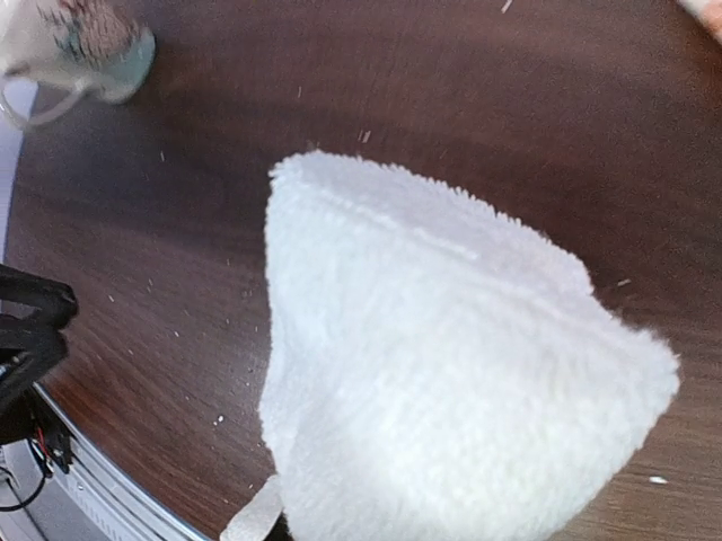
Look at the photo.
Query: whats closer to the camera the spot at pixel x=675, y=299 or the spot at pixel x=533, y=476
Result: spot at pixel x=533, y=476
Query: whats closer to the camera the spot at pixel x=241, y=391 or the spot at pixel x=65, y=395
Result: spot at pixel x=241, y=391
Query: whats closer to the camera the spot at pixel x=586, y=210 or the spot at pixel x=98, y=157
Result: spot at pixel x=586, y=210
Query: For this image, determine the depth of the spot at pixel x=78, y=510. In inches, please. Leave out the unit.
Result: 12.3
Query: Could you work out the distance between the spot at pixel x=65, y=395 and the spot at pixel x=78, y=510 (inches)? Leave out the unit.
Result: 6.6
